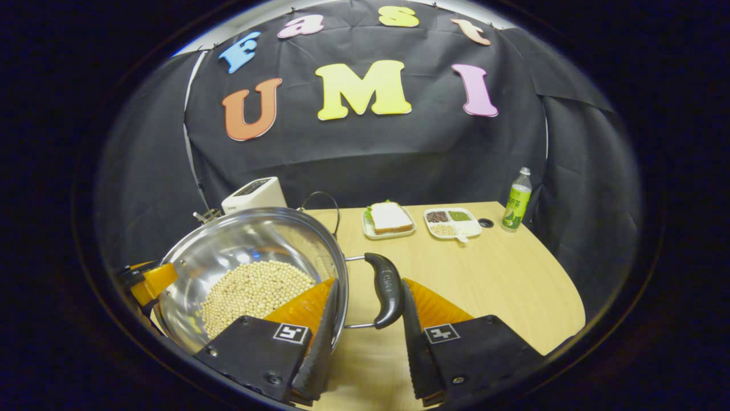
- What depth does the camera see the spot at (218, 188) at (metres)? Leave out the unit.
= 0.617
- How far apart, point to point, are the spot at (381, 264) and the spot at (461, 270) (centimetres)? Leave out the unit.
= 30.2
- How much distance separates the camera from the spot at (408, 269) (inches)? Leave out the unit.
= 15.1
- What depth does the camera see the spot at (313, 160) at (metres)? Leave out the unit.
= 0.693
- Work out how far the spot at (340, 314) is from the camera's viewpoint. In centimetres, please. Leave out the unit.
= 10.6
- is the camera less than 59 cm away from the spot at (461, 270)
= Yep
